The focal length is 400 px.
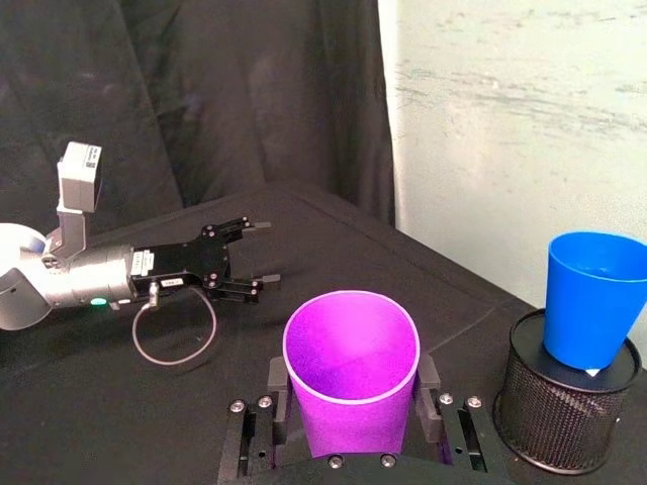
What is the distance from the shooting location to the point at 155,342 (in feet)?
1.572

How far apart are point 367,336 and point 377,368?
0.66 inches

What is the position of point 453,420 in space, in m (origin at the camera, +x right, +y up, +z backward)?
(0.044, -0.060, -0.133)

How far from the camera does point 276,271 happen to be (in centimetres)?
58.6

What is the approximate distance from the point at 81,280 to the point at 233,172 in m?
0.511

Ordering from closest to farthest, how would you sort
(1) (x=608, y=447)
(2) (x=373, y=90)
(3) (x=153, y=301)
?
(1) (x=608, y=447)
(3) (x=153, y=301)
(2) (x=373, y=90)

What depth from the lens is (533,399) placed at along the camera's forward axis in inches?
11.33

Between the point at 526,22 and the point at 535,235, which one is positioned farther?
the point at 535,235

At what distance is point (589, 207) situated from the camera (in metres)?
0.631

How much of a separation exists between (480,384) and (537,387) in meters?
0.111

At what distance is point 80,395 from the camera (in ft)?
1.375

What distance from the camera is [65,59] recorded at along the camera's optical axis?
0.632 meters

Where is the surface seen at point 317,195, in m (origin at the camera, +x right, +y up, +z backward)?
(-0.009, 0.096, -0.806)

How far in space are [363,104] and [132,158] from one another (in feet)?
1.671

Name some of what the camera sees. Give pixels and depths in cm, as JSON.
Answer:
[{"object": "dark curtain", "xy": [202, 100], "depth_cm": 76.4}, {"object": "purple cup", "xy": [352, 374], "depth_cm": 18.2}, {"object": "blue cup", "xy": [592, 298], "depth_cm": 23.8}]

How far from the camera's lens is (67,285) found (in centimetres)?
38.0

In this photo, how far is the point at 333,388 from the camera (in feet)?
0.601

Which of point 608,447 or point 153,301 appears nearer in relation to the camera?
point 608,447
